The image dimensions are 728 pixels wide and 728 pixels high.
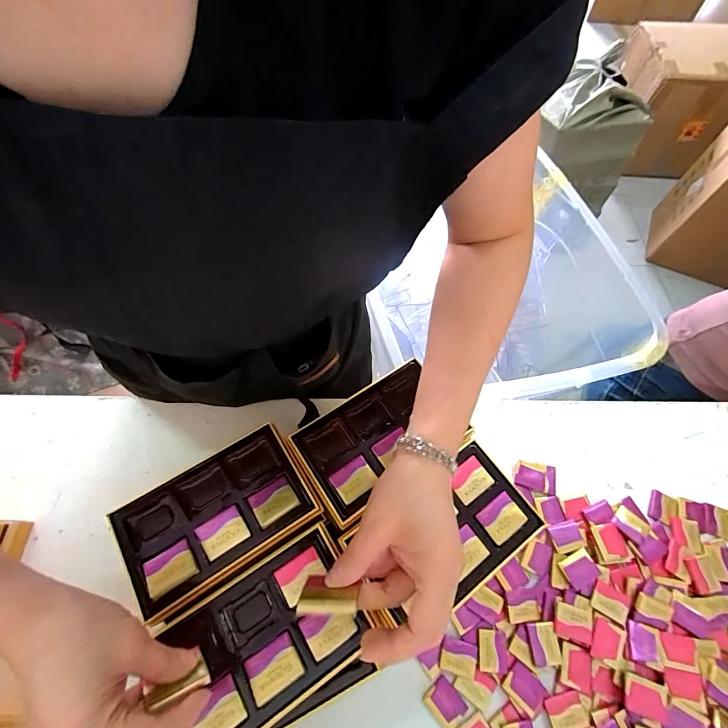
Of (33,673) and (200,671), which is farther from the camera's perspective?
(200,671)

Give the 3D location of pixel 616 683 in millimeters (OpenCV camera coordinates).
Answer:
(275, 347, 409)

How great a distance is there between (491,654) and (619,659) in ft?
0.46

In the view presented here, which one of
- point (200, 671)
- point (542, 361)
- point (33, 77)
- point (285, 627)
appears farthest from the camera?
point (542, 361)

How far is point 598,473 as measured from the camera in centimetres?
53.2

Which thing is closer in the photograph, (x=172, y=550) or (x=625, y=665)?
(x=172, y=550)

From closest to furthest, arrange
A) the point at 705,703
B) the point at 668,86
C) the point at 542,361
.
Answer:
the point at 705,703 < the point at 542,361 < the point at 668,86

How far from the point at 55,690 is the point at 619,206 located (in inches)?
107.00

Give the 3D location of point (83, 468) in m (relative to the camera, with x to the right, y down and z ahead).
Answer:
(-0.387, 0.143, 0.519)

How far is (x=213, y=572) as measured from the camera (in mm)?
326

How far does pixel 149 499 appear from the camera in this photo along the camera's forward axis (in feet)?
1.15

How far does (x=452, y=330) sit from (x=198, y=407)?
42.4cm

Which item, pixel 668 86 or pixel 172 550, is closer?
pixel 172 550

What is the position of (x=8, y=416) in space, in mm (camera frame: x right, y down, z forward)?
(-508, 76, 538)

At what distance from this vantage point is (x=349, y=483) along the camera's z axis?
0.36 metres

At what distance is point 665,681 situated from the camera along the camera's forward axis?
1.339 ft

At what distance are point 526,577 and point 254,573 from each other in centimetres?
33.2

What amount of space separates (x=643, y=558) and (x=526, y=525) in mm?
246

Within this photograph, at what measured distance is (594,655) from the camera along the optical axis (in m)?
0.42

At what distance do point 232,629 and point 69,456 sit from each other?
380 mm

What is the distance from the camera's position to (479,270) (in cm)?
30.5

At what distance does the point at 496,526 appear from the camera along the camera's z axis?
1.138 feet

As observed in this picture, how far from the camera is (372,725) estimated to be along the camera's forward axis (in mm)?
403
